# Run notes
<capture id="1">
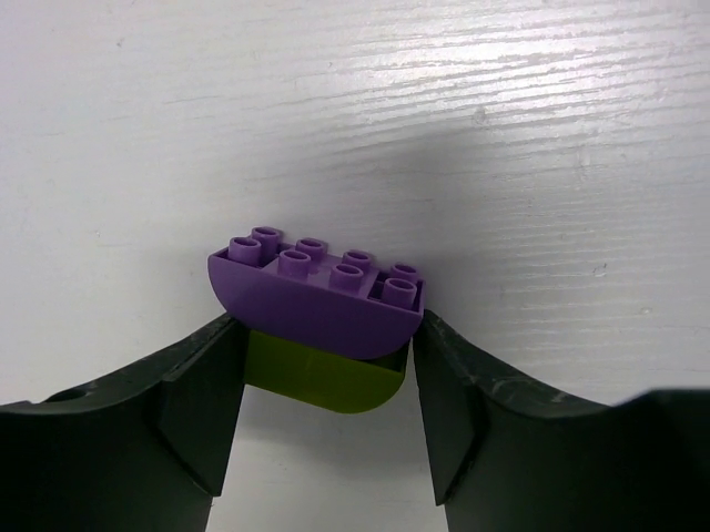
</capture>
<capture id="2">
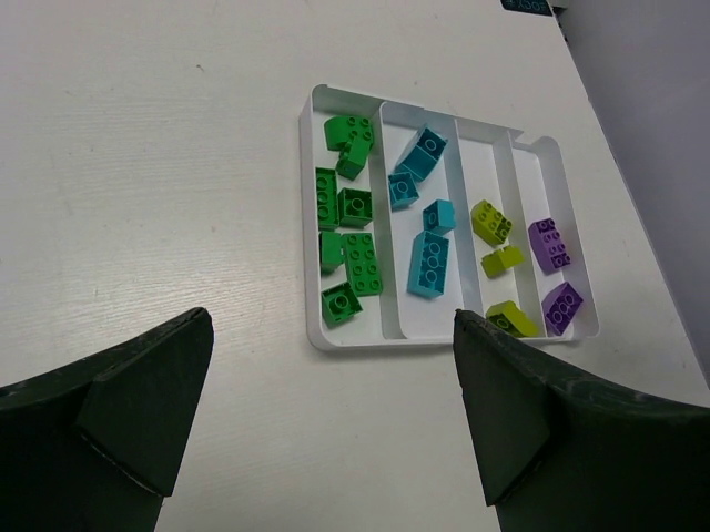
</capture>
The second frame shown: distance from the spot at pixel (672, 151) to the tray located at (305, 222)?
0.583 m.
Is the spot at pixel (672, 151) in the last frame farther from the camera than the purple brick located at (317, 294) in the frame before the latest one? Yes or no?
Yes.
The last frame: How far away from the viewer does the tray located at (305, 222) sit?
0.427 m.
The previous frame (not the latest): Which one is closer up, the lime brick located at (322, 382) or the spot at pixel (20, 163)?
The lime brick located at (322, 382).
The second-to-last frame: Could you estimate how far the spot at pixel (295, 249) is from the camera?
0.139 m.
